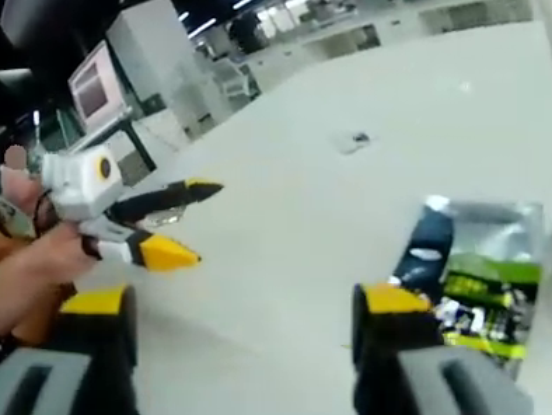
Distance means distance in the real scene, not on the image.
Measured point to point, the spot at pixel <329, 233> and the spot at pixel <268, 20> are 532 cm apart.
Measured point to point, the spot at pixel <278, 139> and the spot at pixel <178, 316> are 40 cm apart.
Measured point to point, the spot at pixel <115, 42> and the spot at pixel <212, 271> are 549 cm apart.
